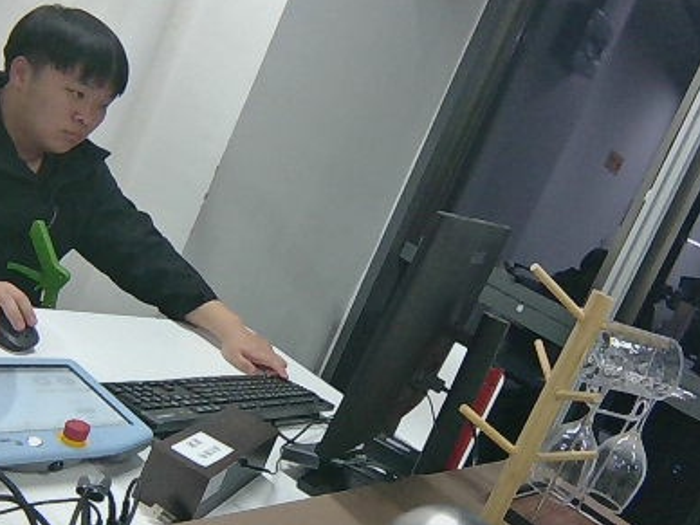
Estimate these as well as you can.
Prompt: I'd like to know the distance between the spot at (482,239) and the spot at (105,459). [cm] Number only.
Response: 57.3

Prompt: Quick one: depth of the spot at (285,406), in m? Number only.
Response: 1.414

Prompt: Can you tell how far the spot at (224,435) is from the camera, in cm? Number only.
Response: 109.5

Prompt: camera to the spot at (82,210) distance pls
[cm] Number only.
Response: 164.6

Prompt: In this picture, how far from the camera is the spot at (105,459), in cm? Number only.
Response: 101.5

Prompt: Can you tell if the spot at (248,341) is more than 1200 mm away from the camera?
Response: yes

